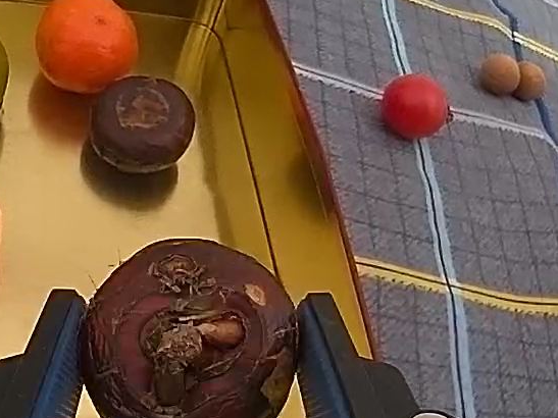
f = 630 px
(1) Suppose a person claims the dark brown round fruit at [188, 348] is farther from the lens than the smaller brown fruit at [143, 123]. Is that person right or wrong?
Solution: Wrong.
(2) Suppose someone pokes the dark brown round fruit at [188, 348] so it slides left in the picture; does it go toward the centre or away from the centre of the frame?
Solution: Away from the centre.
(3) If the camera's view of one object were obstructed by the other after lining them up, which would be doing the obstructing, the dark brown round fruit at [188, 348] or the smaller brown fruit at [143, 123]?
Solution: The dark brown round fruit.
